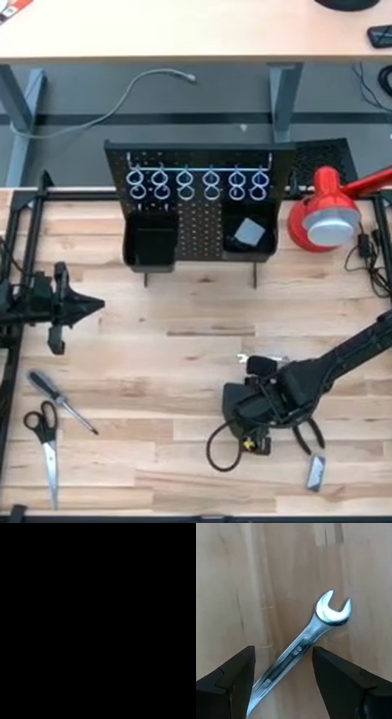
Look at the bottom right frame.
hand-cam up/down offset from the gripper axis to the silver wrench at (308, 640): Up: 0.6 centimetres
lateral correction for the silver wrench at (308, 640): Right
